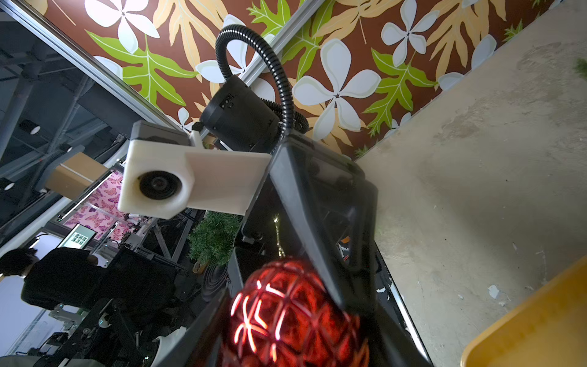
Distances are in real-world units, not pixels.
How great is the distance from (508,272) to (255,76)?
617mm

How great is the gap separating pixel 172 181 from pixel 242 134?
88 mm

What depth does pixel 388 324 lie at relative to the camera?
6.8cm

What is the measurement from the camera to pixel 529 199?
1.103ft

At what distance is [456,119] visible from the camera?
0.52 metres

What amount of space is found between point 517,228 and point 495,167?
0.401ft

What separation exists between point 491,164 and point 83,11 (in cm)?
92.2

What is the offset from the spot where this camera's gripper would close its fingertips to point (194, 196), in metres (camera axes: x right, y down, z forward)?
(-0.062, -0.043, 0.035)

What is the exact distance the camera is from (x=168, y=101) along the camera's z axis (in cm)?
57.7

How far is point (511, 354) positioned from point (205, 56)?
29.97 inches

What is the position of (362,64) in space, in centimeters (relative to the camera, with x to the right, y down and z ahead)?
(19.9, -31.3, 58.6)

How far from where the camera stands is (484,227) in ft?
1.17

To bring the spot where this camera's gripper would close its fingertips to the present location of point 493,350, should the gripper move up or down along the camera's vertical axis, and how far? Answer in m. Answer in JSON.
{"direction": "down", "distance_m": 0.146}

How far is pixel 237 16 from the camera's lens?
1.621 ft

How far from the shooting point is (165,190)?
0.391 ft

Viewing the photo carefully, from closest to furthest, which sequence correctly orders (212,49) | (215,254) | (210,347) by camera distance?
1. (210,347)
2. (212,49)
3. (215,254)

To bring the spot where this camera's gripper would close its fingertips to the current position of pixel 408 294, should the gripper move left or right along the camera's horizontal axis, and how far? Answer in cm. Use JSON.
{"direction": "right", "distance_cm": 21.4}

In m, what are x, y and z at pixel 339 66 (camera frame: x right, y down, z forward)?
(0.135, -0.306, 0.581)

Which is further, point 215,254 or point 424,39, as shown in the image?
point 215,254

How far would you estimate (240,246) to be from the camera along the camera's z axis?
0.15m

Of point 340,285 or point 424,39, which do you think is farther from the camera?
point 424,39

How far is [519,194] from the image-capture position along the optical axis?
1.145 feet

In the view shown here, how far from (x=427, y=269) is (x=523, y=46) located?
567 mm

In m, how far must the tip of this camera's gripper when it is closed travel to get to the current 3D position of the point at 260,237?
0.06

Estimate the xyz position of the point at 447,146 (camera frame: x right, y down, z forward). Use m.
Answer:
(0.372, -0.082, 0.493)

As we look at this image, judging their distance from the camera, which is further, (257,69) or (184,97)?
(184,97)

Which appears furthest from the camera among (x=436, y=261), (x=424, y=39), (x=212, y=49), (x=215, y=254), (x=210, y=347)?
(x=215, y=254)
